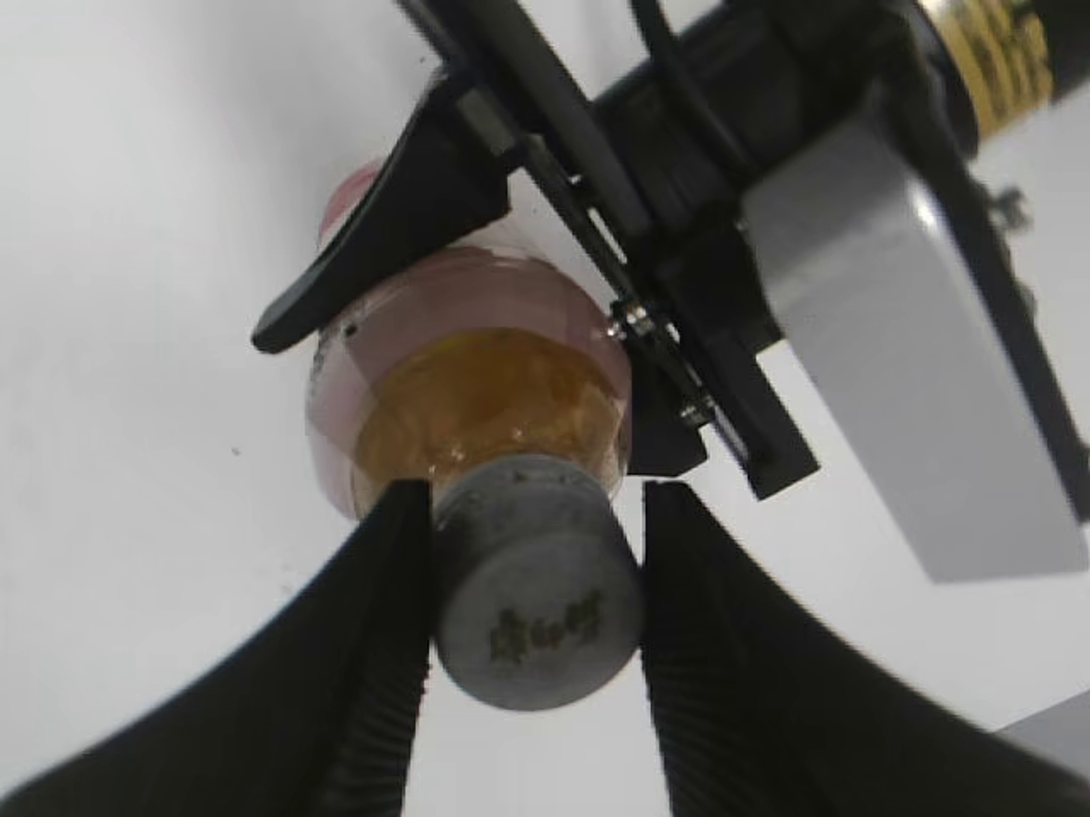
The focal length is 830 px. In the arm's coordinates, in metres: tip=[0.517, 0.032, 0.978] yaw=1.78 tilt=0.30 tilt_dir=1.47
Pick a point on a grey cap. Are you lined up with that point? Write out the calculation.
Grey cap: at (537, 596)
Where the gripper would land: (541, 551)
Gap right in the picture ≈ -0.006 m
Gap up in the picture ≈ 0.006 m, after correcting for the viewing angle (in raw pixels, the point is below the landing spot)
Picture right, in the arm's axes = (cos(yaw), sin(yaw)) = (cos(1.78), sin(1.78)) = (-0.208, 0.978)
Picture up, in the arm's axes = (-sin(yaw), cos(yaw)) = (-0.978, -0.208)
Move = gap right * picture right + gap up * picture up = -0.006 * (-0.208, 0.978) + 0.006 * (-0.978, -0.208) = (-0.005, -0.007) m
New position = tip + move = (0.517, 0.032) + (-0.005, -0.007) = (0.512, 0.025) m
Length of the move = sqrt((-0.005)^2 + (-0.007)^2) = 0.009 m
Lined up (within 0.02 m)? 0.009 < 0.02, so yes
